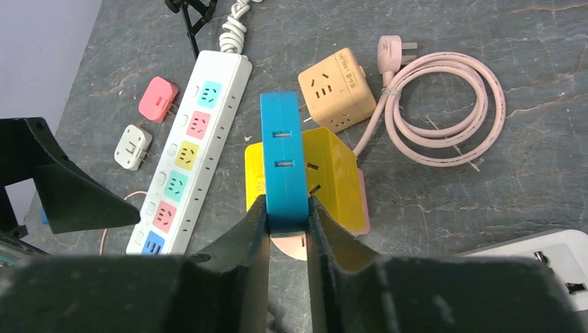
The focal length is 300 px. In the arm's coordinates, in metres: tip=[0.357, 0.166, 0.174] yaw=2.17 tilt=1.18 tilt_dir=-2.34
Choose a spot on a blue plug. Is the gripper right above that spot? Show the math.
Blue plug: at (283, 159)
Where the gripper would land: (289, 201)
Gap right in the image ≈ 0.009 m
Gap up in the image ≈ 0.015 m
Image right, in the arm's axes = (cos(yaw), sin(yaw)) = (cos(2.17), sin(2.17)) = (-0.564, 0.826)
Image up, in the arm's axes = (-sin(yaw), cos(yaw)) = (-0.826, -0.564)
Move = gap right × image right + gap up × image up = 0.009 × (-0.564, 0.826) + 0.015 × (-0.826, -0.564) = (-0.017, -0.001) m
Goal = tip + move = (0.357, 0.166) + (-0.017, -0.001) = (0.340, 0.165) m
Length of the move = √((-0.017)² + (-0.001)²) = 0.017 m
Lined up (within 0.02 m)? 0.017 < 0.02, so yes
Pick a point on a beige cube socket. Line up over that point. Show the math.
Beige cube socket: at (333, 83)
Where the gripper would land: (289, 201)
Gap right in the image ≈ -0.011 m (measured parallel to the ground, though from here the point appears right of the landing spot)
Gap up in the image ≈ 0.122 m
Image right, in the arm's axes = (cos(yaw), sin(yaw)) = (cos(2.17), sin(2.17)) = (-0.564, 0.826)
Image up, in the arm's axes = (-sin(yaw), cos(yaw)) = (-0.826, -0.564)
Move = gap right × image right + gap up × image up = -0.011 × (-0.564, 0.826) + 0.122 × (-0.826, -0.564) = (-0.095, -0.078) m
Goal = tip + move = (0.357, 0.166) + (-0.095, -0.078) = (0.262, 0.088) m
Length of the move = √((-0.095)² + (-0.078)²) = 0.123 m
Already lined up (within 0.02 m)? 0.123 ≥ 0.02, so no
